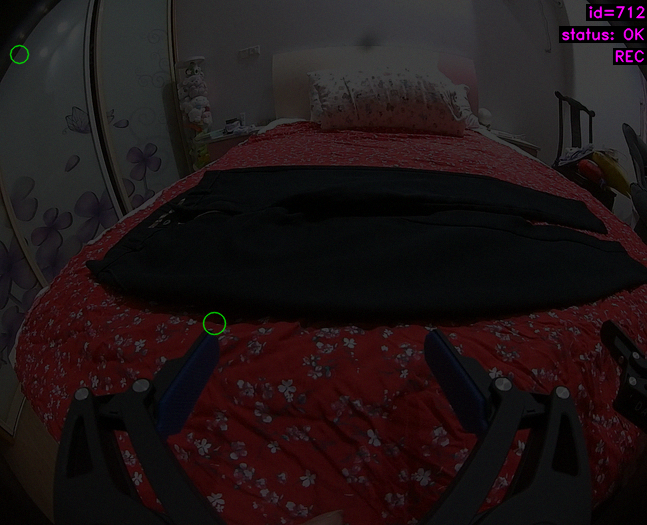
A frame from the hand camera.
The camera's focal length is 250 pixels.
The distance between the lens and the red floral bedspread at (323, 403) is 12.4 centimetres.
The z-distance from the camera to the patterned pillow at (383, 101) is 91.3 centimetres.
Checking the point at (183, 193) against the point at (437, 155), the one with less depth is the point at (183, 193).
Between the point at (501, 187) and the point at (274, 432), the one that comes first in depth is the point at (274, 432).
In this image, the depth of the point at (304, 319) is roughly 18.1 centimetres.
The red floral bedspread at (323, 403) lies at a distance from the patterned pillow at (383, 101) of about 116.1 centimetres.
